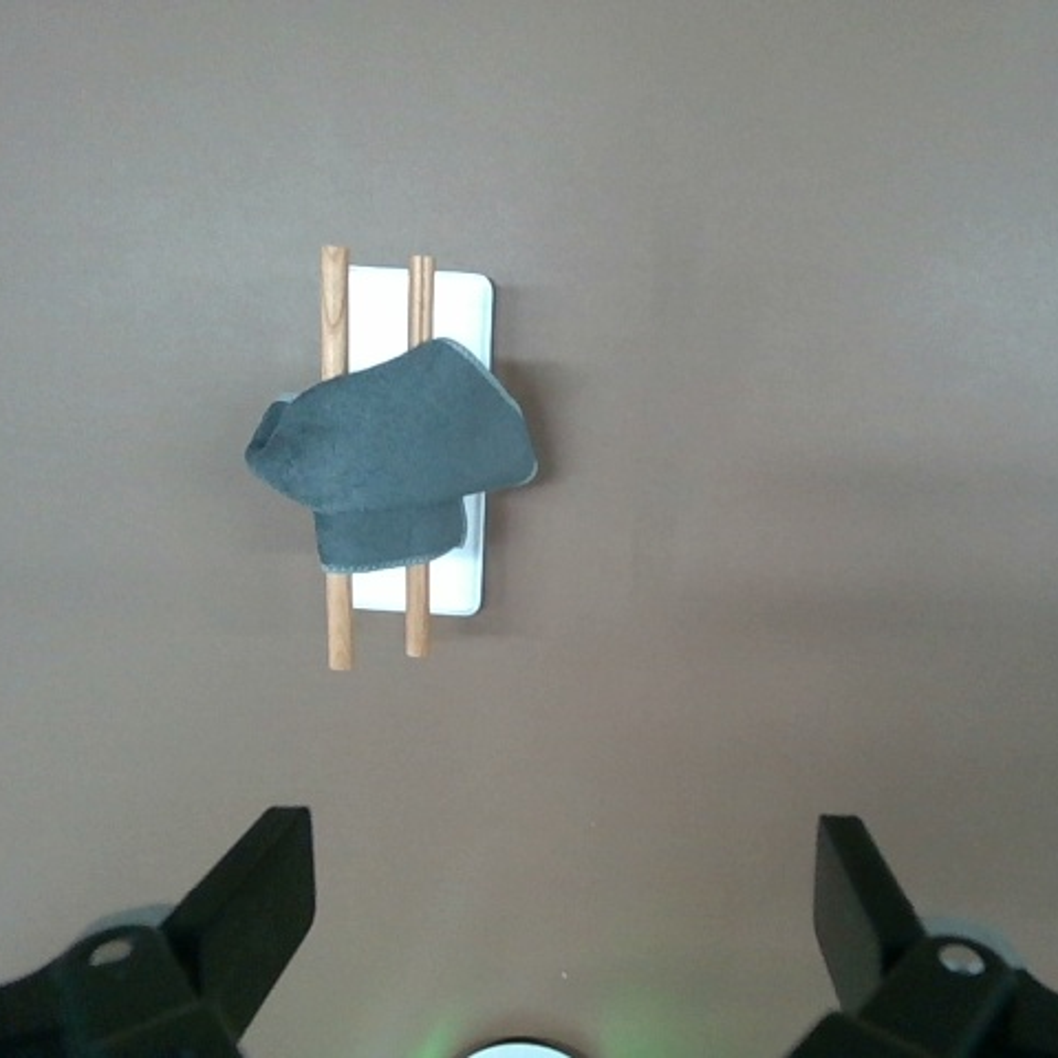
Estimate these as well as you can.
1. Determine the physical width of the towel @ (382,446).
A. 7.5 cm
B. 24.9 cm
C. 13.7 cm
C
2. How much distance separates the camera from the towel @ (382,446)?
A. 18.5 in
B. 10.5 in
A
